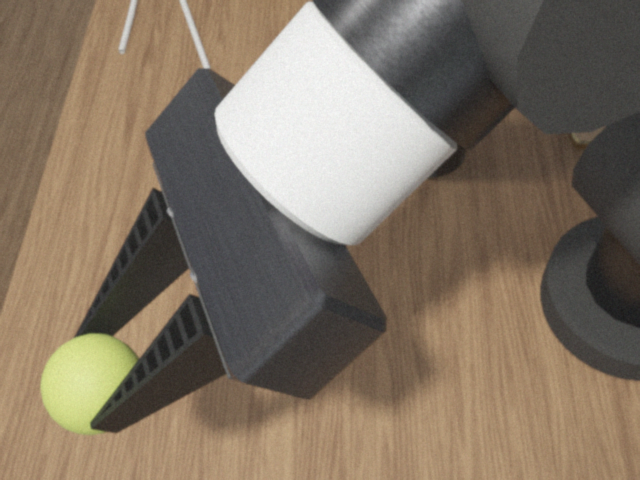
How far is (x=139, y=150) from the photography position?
0.67m

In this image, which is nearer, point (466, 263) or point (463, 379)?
point (463, 379)

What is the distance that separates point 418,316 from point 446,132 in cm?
36.1

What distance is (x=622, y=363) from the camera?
0.50m

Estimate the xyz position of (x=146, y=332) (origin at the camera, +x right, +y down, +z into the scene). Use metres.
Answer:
(-0.136, 0.072, 0.565)

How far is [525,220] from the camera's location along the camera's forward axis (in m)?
0.60

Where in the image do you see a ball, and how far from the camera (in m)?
(84, 379), 0.271 m

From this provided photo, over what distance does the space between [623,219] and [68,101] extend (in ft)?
1.71

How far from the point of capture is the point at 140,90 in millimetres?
708

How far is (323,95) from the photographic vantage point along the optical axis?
210mm

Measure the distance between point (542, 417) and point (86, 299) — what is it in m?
0.36

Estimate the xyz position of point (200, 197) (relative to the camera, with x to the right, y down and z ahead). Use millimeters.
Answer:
(-42, -15, 251)

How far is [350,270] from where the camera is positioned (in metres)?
0.23

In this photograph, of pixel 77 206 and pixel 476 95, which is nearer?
pixel 476 95

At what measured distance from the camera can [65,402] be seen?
0.889 ft

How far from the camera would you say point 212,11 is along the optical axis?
2.513ft

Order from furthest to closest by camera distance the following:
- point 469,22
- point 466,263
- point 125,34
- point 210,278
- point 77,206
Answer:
1. point 125,34
2. point 77,206
3. point 466,263
4. point 210,278
5. point 469,22

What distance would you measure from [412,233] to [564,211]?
0.13 meters
